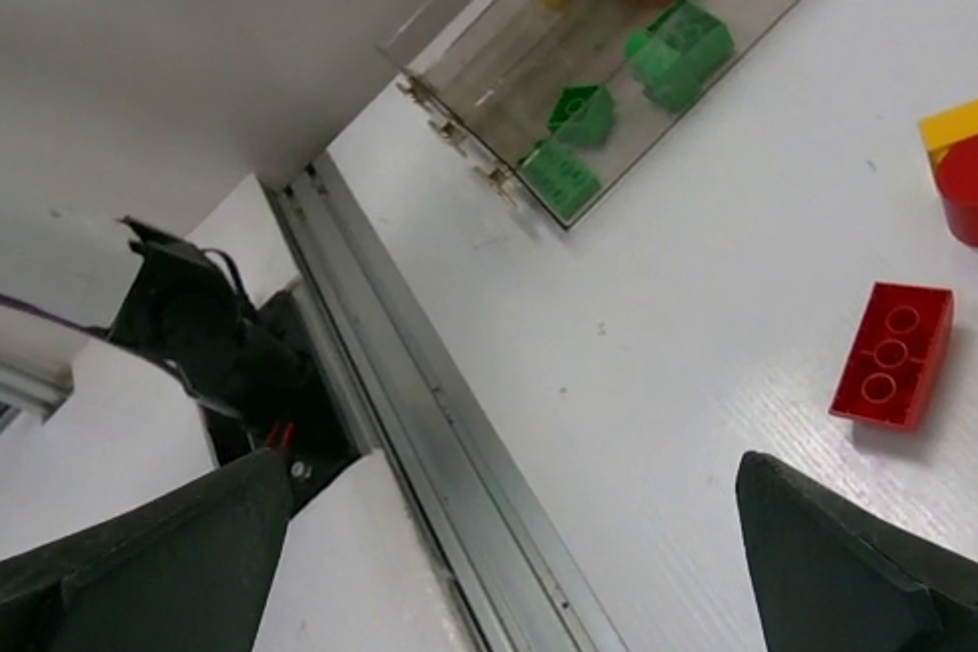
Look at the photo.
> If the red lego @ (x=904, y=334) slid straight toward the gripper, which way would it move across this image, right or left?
left
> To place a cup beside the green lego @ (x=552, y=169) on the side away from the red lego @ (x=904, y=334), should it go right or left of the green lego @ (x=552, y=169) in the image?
left
